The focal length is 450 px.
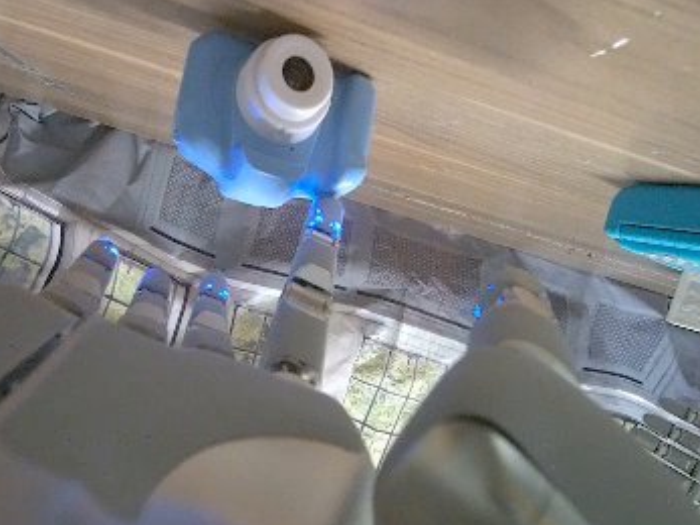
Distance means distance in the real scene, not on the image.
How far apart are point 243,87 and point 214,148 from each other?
23 millimetres

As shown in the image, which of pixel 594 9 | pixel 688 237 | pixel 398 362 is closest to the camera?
pixel 594 9

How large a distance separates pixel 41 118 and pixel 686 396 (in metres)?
1.296

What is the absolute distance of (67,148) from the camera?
27.25 inches

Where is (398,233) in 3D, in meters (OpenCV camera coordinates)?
(0.077, -0.051, 0.842)

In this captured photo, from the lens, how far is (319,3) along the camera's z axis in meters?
0.141

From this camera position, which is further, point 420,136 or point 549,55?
point 420,136

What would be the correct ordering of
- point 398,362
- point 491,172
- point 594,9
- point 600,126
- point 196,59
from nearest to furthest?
point 594,9 < point 196,59 < point 600,126 < point 491,172 < point 398,362

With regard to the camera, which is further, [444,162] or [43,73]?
[43,73]

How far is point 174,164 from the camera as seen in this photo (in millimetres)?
742

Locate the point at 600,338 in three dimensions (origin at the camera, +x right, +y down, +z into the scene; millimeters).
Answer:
(463, 131, 994)

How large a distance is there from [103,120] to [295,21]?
633 millimetres

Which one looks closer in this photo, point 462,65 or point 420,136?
point 462,65

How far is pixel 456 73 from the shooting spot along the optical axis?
173mm

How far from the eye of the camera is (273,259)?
780mm

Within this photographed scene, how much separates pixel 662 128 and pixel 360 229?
2.104 feet

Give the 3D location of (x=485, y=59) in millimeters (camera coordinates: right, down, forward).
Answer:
(42, -62, 157)

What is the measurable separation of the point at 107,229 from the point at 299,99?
0.672 meters

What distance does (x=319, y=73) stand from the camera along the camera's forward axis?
0.156m

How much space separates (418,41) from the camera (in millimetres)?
155

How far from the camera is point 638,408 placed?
1025mm

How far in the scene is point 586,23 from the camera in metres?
0.126

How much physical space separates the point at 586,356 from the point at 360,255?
0.496 m
